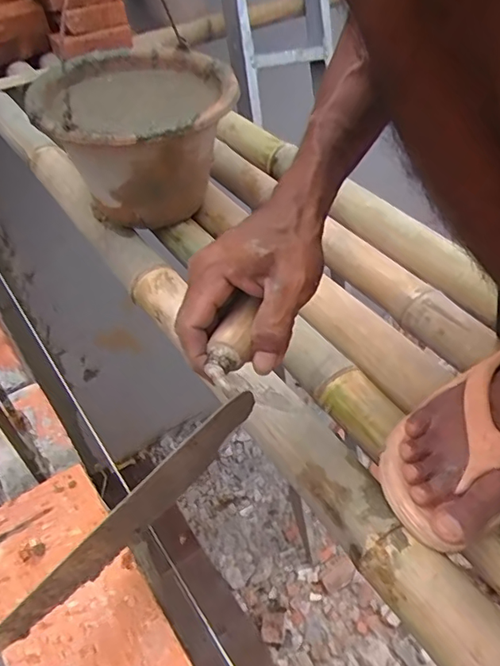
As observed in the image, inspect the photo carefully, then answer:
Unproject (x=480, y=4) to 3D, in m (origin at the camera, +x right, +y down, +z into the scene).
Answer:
(0.089, -0.127, 0.202)

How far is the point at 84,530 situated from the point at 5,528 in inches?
1.92

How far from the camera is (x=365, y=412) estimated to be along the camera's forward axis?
0.509 meters

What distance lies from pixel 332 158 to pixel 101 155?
31.7 cm

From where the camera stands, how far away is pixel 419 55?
0.216 meters

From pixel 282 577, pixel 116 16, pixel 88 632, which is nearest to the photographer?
pixel 88 632

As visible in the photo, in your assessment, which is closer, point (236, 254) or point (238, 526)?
point (236, 254)

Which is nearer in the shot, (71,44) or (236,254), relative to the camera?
(236,254)

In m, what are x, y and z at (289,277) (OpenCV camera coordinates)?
(0.025, -0.035, 0.334)

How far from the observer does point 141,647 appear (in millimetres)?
265

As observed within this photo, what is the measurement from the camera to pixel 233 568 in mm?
2315

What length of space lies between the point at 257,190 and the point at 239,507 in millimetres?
2045

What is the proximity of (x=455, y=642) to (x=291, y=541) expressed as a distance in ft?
7.123

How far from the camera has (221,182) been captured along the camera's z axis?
78.9cm

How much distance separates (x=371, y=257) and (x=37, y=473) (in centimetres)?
45.2

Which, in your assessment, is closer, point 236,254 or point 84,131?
point 236,254

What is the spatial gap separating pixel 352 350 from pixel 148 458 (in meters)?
2.329

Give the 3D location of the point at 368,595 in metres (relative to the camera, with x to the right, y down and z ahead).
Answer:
(0.515, 1.143, 2.274)

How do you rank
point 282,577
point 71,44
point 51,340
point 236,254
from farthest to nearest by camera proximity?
point 282,577 > point 51,340 > point 71,44 > point 236,254

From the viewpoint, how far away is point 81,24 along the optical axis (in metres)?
1.074

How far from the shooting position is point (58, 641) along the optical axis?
0.271 meters

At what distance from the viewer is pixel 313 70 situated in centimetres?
169.9

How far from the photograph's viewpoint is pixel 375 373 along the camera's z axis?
553mm
